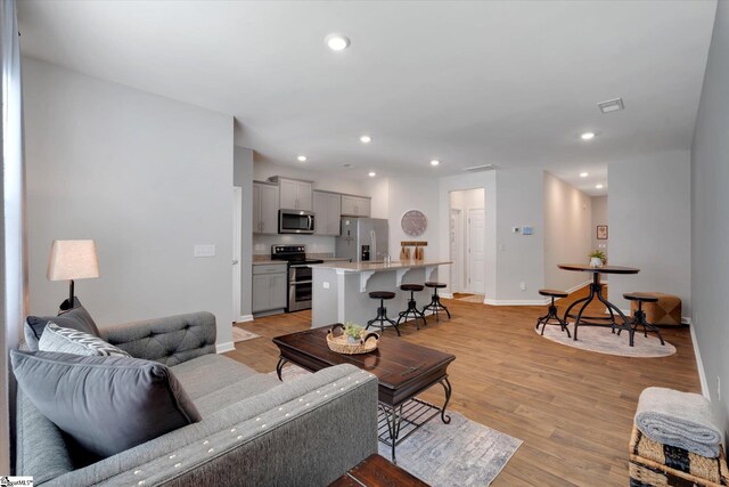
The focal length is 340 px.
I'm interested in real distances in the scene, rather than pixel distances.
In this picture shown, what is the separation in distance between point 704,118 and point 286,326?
5.17 m

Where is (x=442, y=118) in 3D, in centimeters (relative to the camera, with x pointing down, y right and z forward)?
(-144, 89, 390)

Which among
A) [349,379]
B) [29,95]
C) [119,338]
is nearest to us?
[349,379]

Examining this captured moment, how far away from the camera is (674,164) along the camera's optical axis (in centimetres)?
531

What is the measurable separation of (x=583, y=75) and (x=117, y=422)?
12.1ft

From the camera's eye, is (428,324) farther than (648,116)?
Yes

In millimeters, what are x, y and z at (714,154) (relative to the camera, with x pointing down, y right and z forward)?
(-606, 2388, 2320)

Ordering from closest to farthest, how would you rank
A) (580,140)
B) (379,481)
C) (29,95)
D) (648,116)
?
(379,481), (29,95), (648,116), (580,140)

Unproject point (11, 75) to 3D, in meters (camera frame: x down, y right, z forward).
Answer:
(-0.96, -2.02, 1.95)

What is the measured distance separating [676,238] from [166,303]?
7075mm

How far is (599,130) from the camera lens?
4.25 m

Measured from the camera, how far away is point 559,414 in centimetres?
250

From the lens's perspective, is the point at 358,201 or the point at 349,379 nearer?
the point at 349,379

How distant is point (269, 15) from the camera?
2.14 m

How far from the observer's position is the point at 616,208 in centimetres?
579

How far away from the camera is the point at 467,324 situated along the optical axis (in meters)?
5.20

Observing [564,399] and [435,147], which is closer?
[564,399]

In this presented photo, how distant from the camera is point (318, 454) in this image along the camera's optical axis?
1.12 metres

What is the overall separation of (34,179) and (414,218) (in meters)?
6.26

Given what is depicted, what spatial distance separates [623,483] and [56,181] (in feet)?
14.3

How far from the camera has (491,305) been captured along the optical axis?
6.68 m

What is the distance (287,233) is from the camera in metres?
6.31

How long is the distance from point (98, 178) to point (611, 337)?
236 inches
